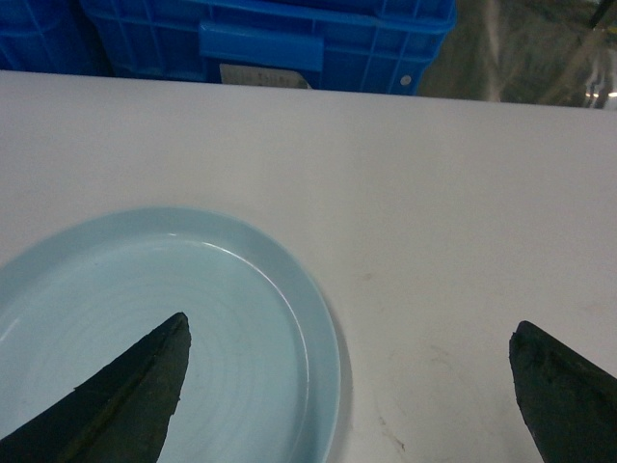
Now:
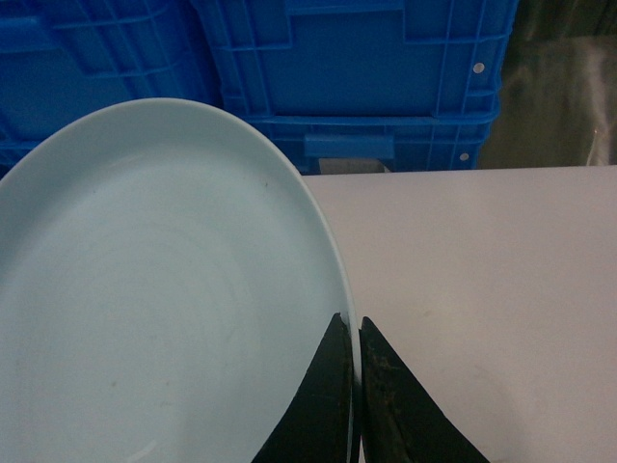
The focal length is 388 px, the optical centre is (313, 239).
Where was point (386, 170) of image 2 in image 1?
[310, 88]
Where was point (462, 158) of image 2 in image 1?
[403, 82]
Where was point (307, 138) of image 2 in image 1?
[203, 27]
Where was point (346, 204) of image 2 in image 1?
[258, 126]
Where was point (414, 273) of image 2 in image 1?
[350, 221]
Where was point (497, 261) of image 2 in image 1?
[451, 209]
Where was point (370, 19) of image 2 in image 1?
out of view
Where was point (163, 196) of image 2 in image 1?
out of view
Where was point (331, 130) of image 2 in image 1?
[238, 19]
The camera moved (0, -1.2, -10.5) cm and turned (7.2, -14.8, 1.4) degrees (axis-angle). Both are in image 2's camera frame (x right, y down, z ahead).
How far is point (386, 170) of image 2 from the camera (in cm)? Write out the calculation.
Same point in image 1: (310, 88)
Lens distortion: small
Without the rotation = (310, 88) rotated by (-7.2, 14.8, -1.4) degrees = (407, 137)
Parallax in y = 137 − 170 = -33 px
Pixels from centre = 137 − 239 = -102 px
Depth = (focal length × move down − pixels from centre × move ahead) ÷ parallax = (388 × (-1.2) − (-102) × (-10.5)) ÷ (-33) = (-465.6 − 1071) ÷ (-33) = -1536.6 ÷ (-33) = 46.6 cm
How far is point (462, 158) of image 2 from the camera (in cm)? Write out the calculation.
Same point in image 1: (403, 82)
Lens distortion: small
Without the rotation = (403, 82) rotated by (-7.2, 14.8, -1.4) degrees = (508, 121)
Parallax in x = 508 − 462 = 46 px
Pixels from centre = 508 − 313 = 195 px
Depth = (focal length × move right − pixels from centre × move ahead) ÷ parallax = (388 × 0 − 195 × (-10.5)) ÷ 46 = (0 − (-2047.5)) ÷ 46 = 2047.5 ÷ 46 = 44.5 cm
